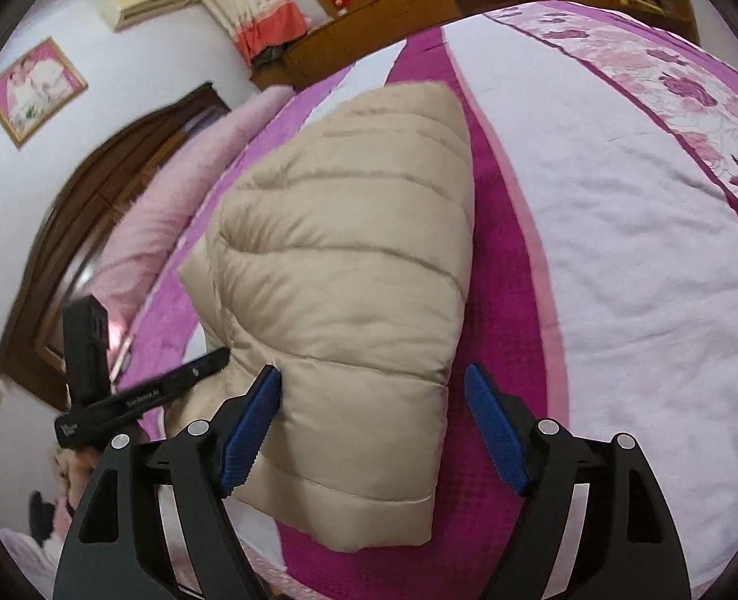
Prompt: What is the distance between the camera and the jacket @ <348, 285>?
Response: around 5.0 inches

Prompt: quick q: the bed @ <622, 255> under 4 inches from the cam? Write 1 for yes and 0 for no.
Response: 0

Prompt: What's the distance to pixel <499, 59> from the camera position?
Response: around 15.9 inches

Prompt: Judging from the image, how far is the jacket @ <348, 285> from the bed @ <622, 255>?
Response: around 7.6 inches

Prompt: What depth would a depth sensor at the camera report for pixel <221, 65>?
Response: around 60.7 inches

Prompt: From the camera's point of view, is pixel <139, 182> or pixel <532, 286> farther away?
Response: pixel <139, 182>

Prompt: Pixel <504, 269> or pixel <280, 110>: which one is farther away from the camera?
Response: pixel <280, 110>

